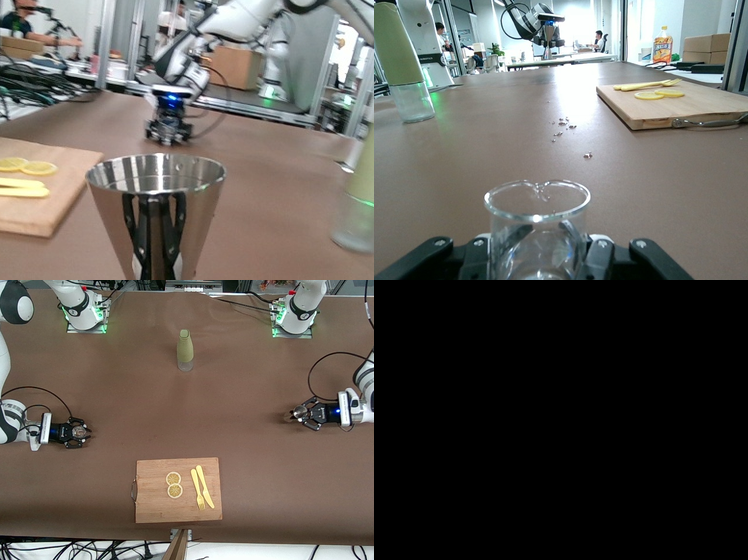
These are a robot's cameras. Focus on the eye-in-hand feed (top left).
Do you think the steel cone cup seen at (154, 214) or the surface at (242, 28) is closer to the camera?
the steel cone cup seen at (154, 214)
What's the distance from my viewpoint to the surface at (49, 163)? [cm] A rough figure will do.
65 cm
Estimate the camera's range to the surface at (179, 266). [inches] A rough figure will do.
4 in
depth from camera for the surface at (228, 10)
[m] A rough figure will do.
1.06 m
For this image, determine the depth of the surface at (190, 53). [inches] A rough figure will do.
44 in
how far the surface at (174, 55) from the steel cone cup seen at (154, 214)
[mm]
1032 mm
